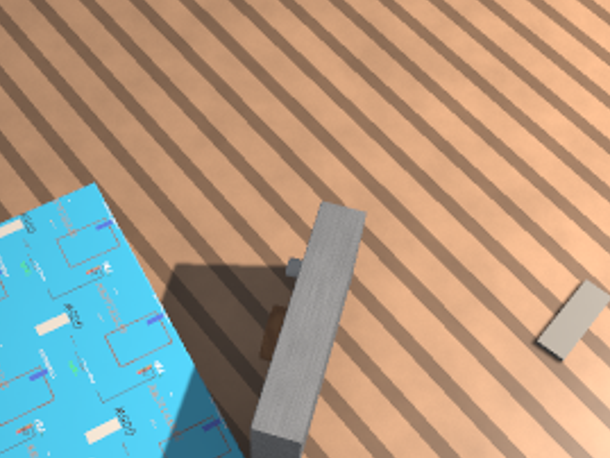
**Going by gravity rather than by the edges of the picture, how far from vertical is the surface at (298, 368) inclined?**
90°

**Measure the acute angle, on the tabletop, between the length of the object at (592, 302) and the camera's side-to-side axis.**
50°

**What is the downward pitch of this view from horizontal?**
59°

